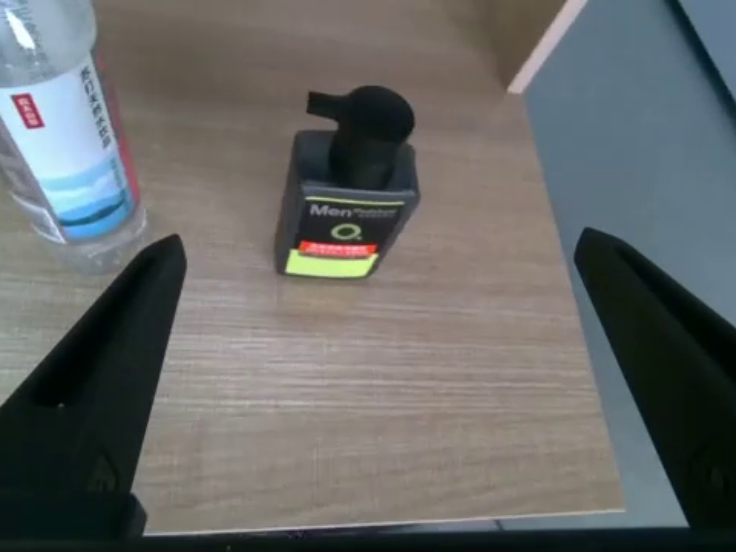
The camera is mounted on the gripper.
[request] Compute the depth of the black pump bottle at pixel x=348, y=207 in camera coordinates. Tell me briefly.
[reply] Close to 0.259 m.
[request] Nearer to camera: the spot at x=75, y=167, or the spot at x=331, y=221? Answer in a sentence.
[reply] The spot at x=75, y=167 is closest.
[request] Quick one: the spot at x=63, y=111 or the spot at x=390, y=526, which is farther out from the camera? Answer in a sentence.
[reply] That would be the spot at x=390, y=526.
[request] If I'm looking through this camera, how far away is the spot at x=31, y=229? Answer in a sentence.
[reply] Its depth is about 0.290 m.
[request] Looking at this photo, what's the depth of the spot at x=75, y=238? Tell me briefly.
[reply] 0.253 m, roughly.
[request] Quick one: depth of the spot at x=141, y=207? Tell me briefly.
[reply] Estimated at 0.284 m.
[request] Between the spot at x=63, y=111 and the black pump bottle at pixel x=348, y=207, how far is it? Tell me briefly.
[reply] Estimated: 0.133 m.
